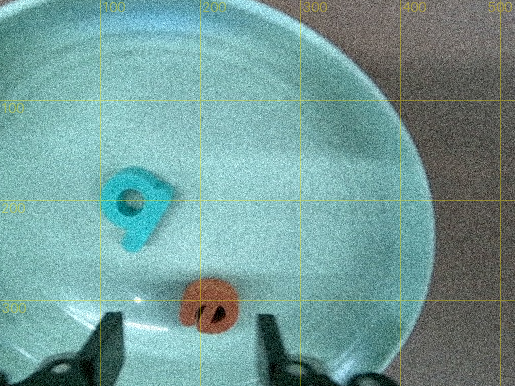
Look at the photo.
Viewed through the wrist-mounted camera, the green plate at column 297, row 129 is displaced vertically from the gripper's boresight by 8.4 centimeters up.
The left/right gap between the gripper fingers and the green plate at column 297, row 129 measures 3.9 centimeters right.
